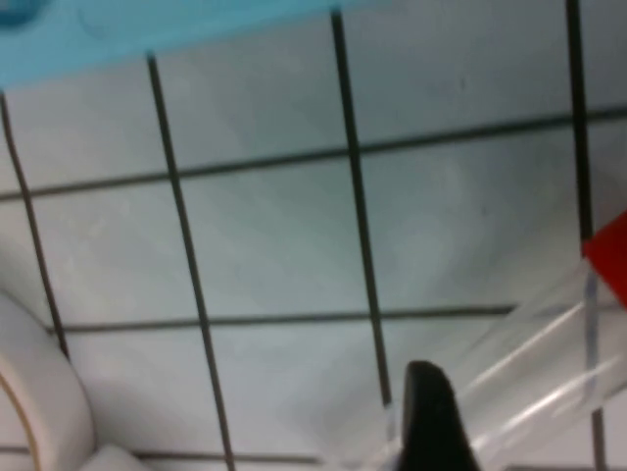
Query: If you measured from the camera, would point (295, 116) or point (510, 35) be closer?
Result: point (510, 35)
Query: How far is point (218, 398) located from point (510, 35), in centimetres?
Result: 14
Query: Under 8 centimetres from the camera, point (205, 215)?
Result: Nope.
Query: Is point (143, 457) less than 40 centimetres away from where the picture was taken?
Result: Yep.
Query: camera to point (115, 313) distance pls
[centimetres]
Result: 21
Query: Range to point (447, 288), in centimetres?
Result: 17
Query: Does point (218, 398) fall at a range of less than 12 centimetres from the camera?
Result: Nope.
